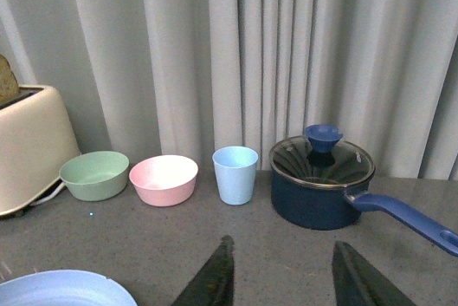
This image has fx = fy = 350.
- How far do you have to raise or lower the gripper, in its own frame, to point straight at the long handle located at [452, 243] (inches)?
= down: 7.0
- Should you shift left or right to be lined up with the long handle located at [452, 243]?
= right
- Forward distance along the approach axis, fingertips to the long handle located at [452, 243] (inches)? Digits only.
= 8.1
